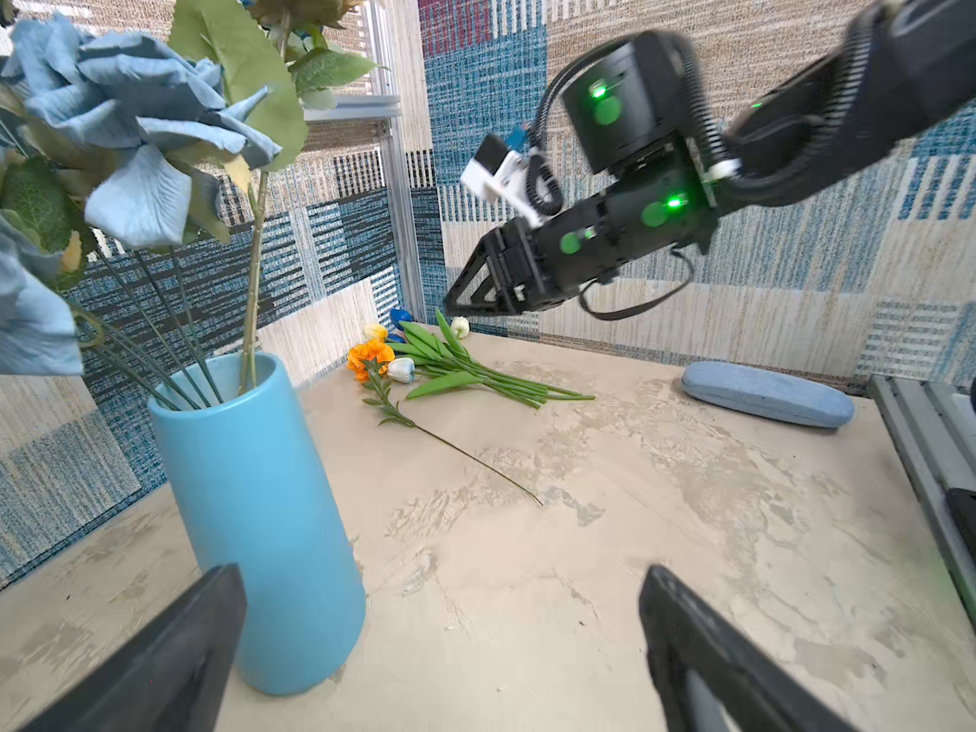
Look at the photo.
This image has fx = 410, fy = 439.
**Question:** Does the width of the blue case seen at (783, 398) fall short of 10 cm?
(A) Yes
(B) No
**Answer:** A

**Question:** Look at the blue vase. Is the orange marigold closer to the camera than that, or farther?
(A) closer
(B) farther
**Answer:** B

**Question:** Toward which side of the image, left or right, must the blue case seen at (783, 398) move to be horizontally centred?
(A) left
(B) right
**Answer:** A

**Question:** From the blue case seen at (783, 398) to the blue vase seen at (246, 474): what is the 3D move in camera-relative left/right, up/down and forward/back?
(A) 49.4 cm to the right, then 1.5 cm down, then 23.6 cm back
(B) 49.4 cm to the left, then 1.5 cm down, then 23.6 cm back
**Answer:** B

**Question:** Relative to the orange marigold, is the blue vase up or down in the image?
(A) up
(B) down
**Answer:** B

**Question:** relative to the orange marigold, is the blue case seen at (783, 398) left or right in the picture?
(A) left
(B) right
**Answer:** B

